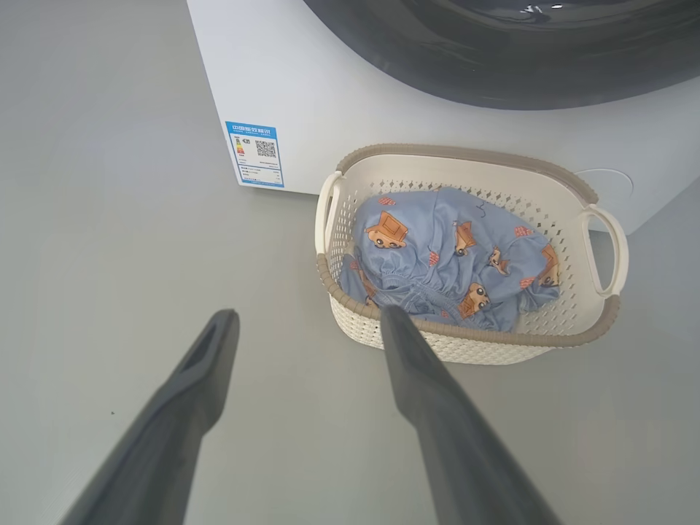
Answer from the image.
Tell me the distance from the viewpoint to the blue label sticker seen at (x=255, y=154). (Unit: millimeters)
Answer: The distance from the camera to the blue label sticker seen at (x=255, y=154) is 473 mm.
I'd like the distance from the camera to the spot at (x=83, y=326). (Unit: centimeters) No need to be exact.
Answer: Looking through the camera, the spot at (x=83, y=326) is about 43 cm away.
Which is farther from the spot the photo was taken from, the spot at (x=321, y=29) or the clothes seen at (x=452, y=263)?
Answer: Of the two, the spot at (x=321, y=29) and the clothes seen at (x=452, y=263), the farther is the clothes seen at (x=452, y=263).
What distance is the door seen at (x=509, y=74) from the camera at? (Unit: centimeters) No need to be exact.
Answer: From where the picture was taken, the door seen at (x=509, y=74) is about 30 cm away.
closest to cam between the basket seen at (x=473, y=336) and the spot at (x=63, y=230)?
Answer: Measured from the camera, the closer of the basket seen at (x=473, y=336) and the spot at (x=63, y=230) is the basket seen at (x=473, y=336).
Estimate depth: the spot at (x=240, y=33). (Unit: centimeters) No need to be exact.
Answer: From where the picture was taken, the spot at (x=240, y=33) is about 33 cm away.
